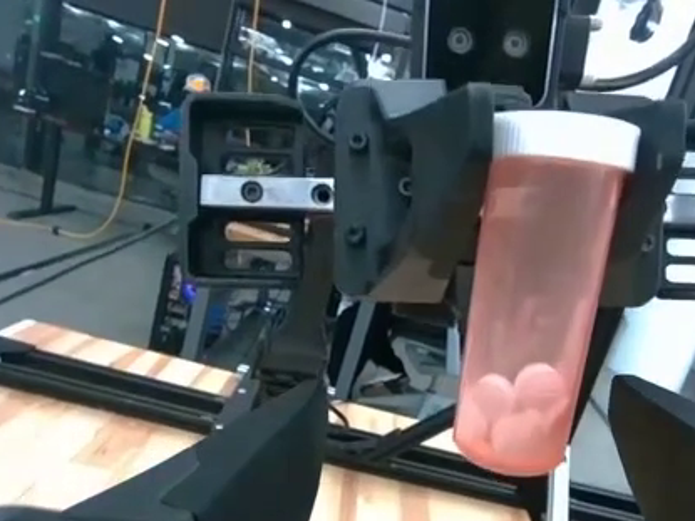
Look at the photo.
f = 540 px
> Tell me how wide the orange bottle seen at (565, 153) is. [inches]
0.8 inches.
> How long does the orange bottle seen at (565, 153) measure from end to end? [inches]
2.5 inches.
